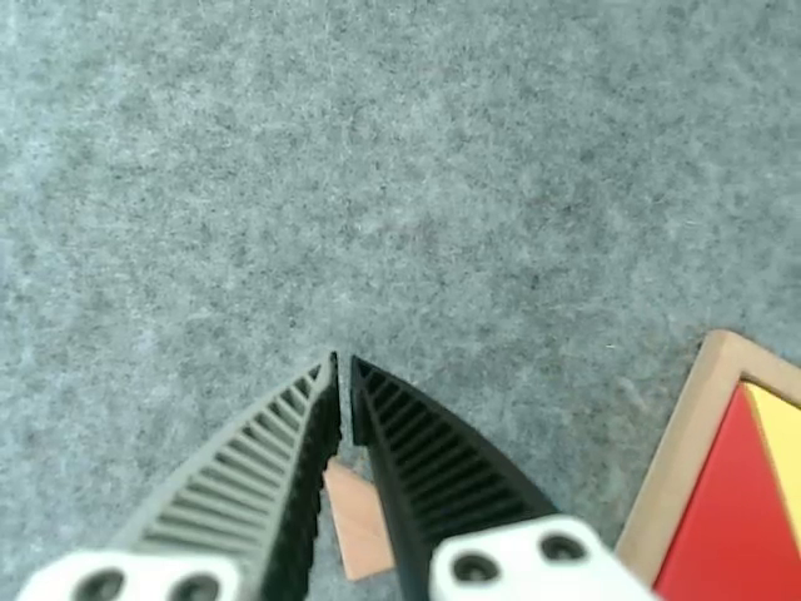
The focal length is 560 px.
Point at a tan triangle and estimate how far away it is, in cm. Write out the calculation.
Pixel: (366, 547)
Endpoints: (347, 469), (371, 574)
Apparent span = √((371 - 347)² + (574 - 469)²) = 108 px
Actual span ≈ 2.9 cm
Depth = focal length · actual span / apparent span = 560 · 2.9 / 108 = 15.0 cm
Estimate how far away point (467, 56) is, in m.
0.183
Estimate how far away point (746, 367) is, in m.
0.178
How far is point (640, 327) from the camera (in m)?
0.184
